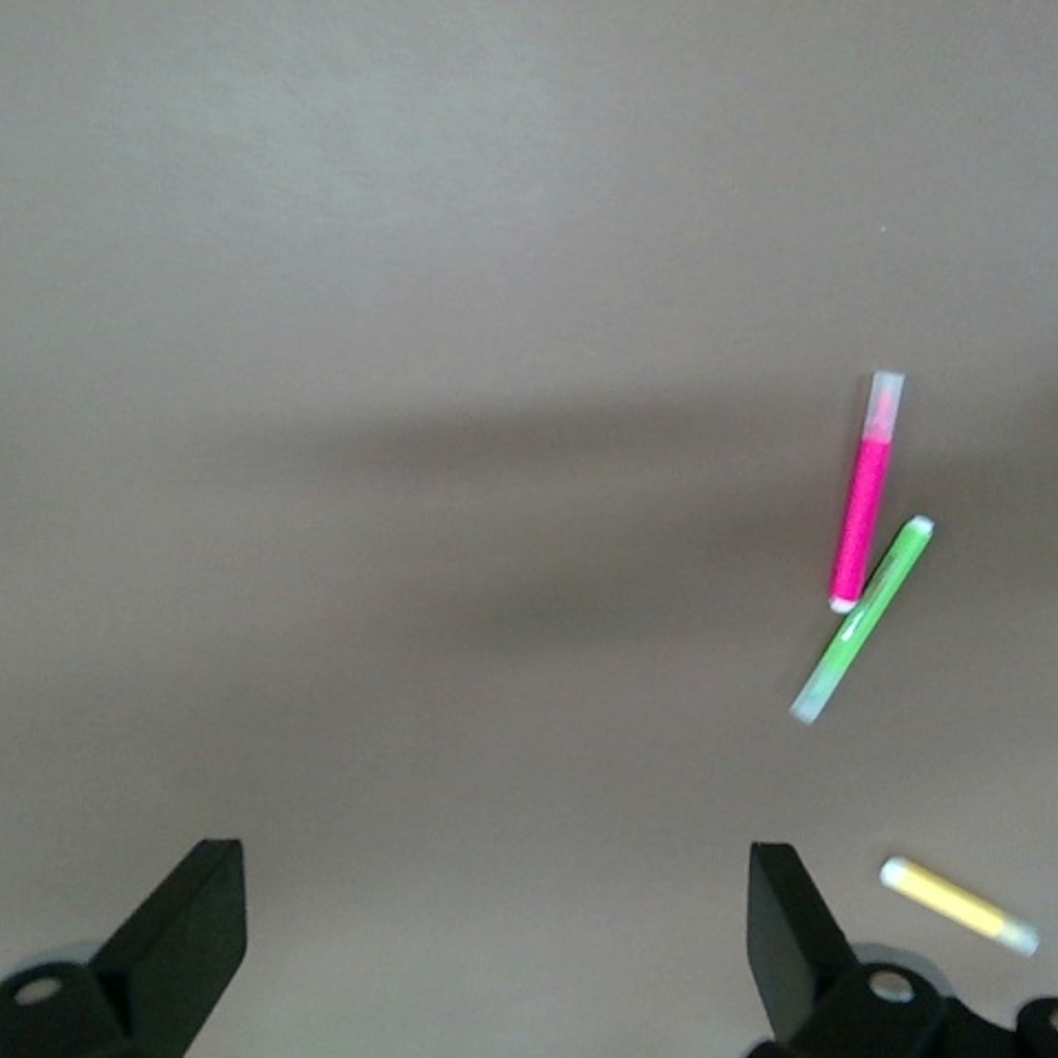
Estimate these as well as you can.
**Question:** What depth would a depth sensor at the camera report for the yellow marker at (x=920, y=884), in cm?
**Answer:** 54.5

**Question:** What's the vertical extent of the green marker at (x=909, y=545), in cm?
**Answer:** 1.6

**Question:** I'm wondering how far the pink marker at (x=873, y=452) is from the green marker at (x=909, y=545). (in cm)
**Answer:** 5.6

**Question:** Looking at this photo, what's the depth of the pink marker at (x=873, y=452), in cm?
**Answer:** 44.7

